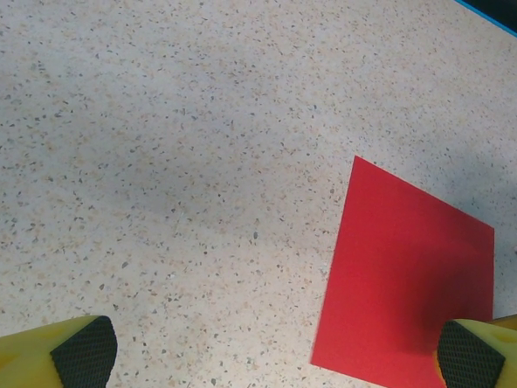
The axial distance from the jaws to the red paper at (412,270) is 19.2 centimeters.
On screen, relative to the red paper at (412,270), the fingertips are lower.
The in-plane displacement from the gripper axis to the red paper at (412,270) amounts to 12.7 centimeters right and 12.2 centimeters down.
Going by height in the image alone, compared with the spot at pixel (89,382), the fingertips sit higher.
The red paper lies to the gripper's right.
